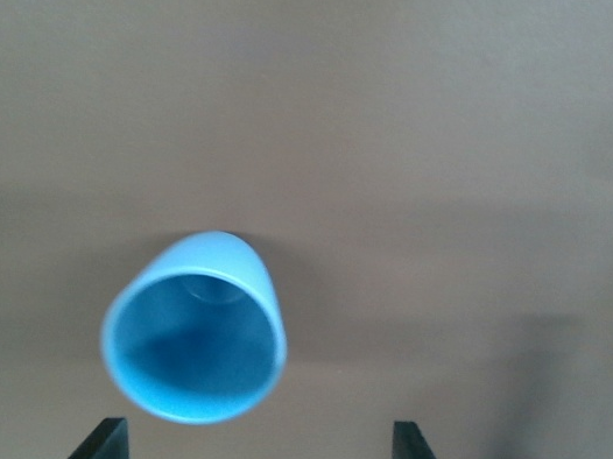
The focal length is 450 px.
Q: lateral offset of the cup from the end effector's fingertips. No need to be exact.
To line the gripper up with the cup, it needs to move 5 centimetres left.
how far ahead along the gripper direction is the cup
No need to be exact.
In the pointing direction, the distance still to close between the jaws and the cup is 10 centimetres.
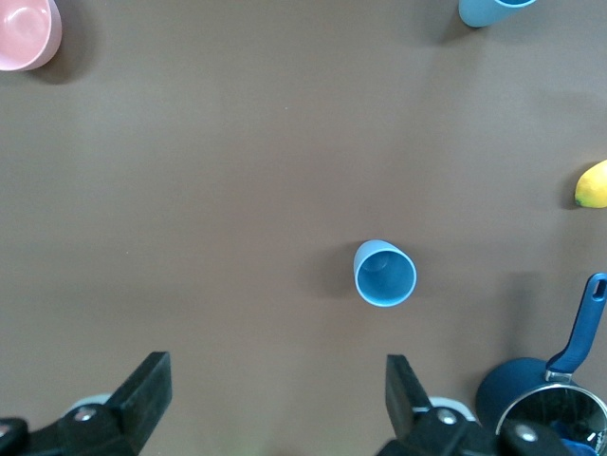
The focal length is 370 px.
Q: lateral offset of the cup at column 384, row 271 from the end effector's fingertips. No need to be exact.
To line the gripper up with the cup at column 384, row 271, it needs to move 14 centimetres right.
how far ahead along the gripper direction is the cup at column 384, row 271
No need to be exact.
In the pointing direction, the distance still to close between the jaws and the cup at column 384, row 271 is 39 centimetres.
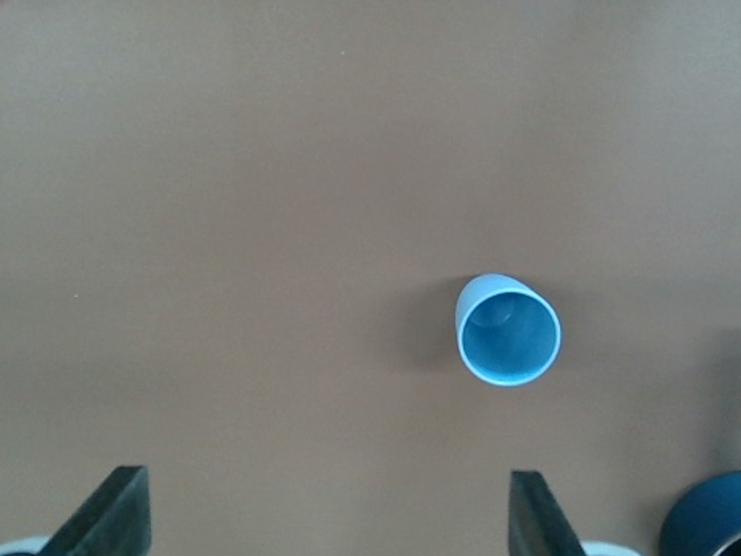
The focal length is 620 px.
Q: lateral offset of the cup at column 506, row 326 from the end effector's fingertips. No need to be exact.
To line the gripper up with the cup at column 506, row 326, it needs to move 13 centimetres right.
how far ahead along the gripper direction is the cup at column 506, row 326
No need to be exact.
In the pointing direction, the distance still to close between the jaws and the cup at column 506, row 326 is 39 centimetres.
